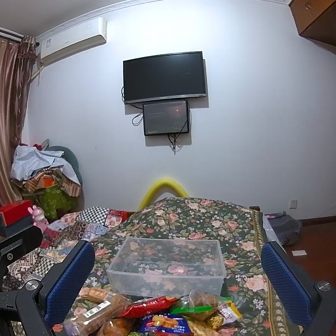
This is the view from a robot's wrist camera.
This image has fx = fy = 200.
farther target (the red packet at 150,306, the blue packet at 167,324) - The red packet
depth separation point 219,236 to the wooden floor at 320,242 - 62.0 centimetres
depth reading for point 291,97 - 151.6 centimetres
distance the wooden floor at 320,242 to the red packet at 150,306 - 184.8 centimetres
